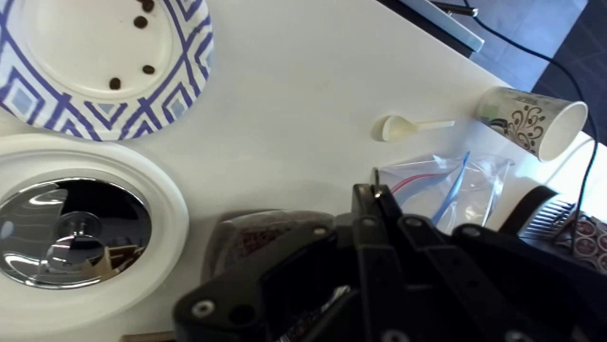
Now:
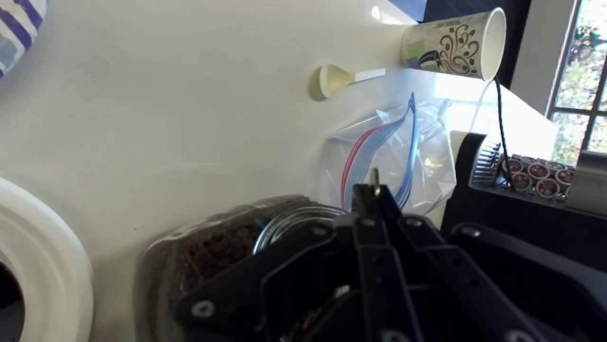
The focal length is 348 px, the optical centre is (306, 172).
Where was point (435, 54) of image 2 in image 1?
[504, 123]
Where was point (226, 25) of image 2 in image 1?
[317, 83]
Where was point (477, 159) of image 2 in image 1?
[536, 214]
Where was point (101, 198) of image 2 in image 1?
[204, 183]
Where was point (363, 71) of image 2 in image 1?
[429, 123]
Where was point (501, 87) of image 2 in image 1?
[599, 149]
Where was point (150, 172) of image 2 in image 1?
[237, 173]
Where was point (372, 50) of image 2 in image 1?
[446, 105]
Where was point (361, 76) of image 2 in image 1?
[425, 127]
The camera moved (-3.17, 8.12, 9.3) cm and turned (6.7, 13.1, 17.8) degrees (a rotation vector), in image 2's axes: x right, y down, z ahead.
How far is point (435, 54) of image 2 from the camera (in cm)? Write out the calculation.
Same point in image 1: (504, 123)
Lens distortion: small
With the camera's turn undone = (504, 123) rotated by (-6.7, -13.1, -17.8) degrees = (393, 126)
Disparity in y = 126 − 54 = 72 px
Pixels from centre = 126 − 172 = -46 px
Depth = (focal length × move down − pixels from centre × move ahead) / disparity = (348 × 8.12 − (-46) × 9.3) / 72 = (2825.76 − (-427.8)) / 72 = 3253.56 / 72 = 45.2 cm
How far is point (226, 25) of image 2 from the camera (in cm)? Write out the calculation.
Same point in image 1: (317, 83)
Lens distortion: small
With the camera's turn undone = (317, 83) rotated by (-6.7, -13.1, -17.8) degrees = (216, 136)
Disparity in y = 136 − 25 = 111 px
Pixels from centre = 136 − 172 = -36 px
Depth = (focal length × move down − pixels from centre × move ahead) / disparity = (348 × 8.12 − (-36) × 9.3) / 111 = (2825.76 − (-334.8)) / 111 = 3160.56 / 111 = 28.5 cm
